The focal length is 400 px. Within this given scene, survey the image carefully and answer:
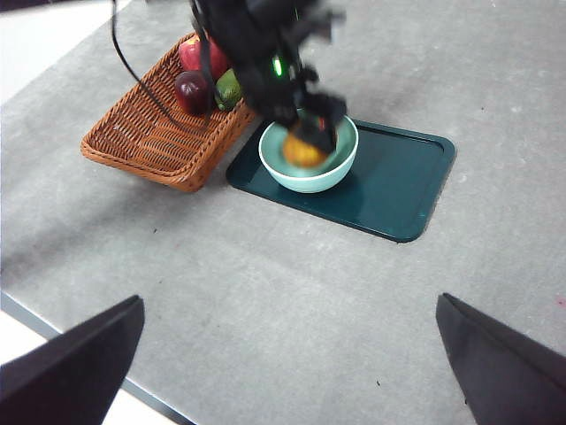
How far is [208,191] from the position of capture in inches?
20.89

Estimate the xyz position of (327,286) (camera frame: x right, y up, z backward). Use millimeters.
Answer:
(40, -80, -424)

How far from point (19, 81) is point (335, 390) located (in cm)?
79.8

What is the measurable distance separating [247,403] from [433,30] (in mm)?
613

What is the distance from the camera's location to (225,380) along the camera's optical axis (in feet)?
1.263

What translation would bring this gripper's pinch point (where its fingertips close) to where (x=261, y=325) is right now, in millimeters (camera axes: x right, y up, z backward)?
(-31, -88, -287)

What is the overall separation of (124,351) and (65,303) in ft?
1.384

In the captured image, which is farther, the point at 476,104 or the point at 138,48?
the point at 138,48

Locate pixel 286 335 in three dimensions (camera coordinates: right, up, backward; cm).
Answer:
(-0.4, -12.4, -40.1)

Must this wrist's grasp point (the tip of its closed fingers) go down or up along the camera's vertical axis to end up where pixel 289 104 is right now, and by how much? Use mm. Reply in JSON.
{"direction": "up", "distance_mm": 139}

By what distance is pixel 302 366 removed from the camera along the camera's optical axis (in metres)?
0.381

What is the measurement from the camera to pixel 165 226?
508mm

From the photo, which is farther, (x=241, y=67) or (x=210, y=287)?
(x=210, y=287)

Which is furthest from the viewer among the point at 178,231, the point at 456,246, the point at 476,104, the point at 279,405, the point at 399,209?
the point at 476,104

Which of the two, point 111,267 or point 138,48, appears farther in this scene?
point 138,48

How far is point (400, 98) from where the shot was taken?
572mm

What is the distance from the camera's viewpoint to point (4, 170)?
2.056 feet

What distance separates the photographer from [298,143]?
0.458 meters

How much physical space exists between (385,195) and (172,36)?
1.830ft

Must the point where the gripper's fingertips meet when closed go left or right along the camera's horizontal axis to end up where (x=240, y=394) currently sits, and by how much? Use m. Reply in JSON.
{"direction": "left", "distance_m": 0.047}

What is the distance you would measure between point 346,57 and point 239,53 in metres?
0.324

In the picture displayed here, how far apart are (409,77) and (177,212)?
388 mm

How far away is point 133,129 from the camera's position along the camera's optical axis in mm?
587

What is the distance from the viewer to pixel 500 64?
0.578 meters

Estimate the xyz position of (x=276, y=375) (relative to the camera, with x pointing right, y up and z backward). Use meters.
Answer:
(-0.013, -0.156, -0.380)

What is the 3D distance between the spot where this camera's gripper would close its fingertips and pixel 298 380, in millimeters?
282

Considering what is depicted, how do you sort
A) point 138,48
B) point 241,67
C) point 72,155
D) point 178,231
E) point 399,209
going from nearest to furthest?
point 241,67, point 399,209, point 178,231, point 72,155, point 138,48
